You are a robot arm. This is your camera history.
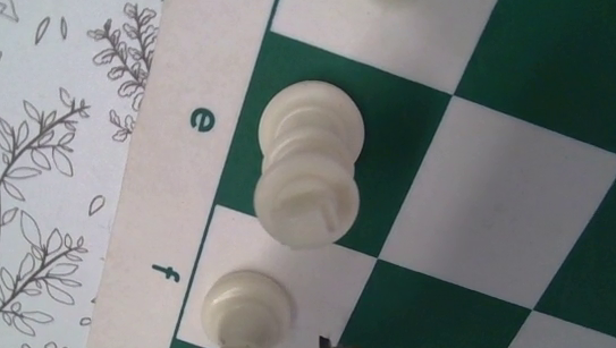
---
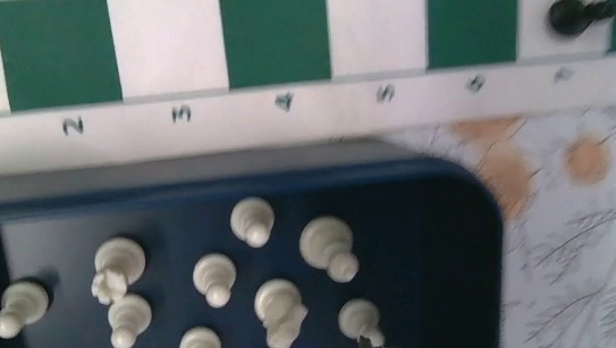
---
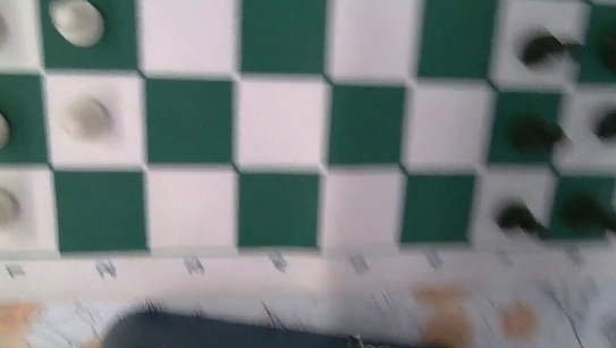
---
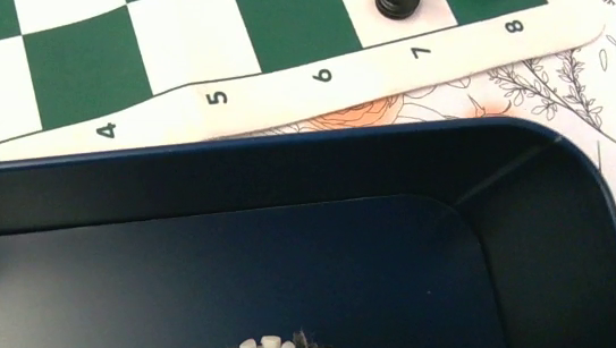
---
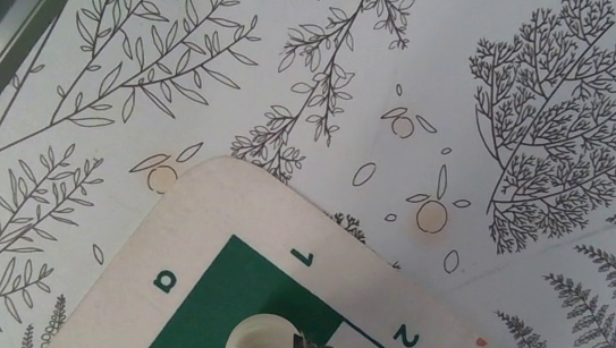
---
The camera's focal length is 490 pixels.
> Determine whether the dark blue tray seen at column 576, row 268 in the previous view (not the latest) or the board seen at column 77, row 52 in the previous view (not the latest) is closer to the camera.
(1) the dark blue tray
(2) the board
1
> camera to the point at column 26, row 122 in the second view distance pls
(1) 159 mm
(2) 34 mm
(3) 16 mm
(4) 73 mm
1
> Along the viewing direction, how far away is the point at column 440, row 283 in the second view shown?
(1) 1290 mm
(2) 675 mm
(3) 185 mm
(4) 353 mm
3
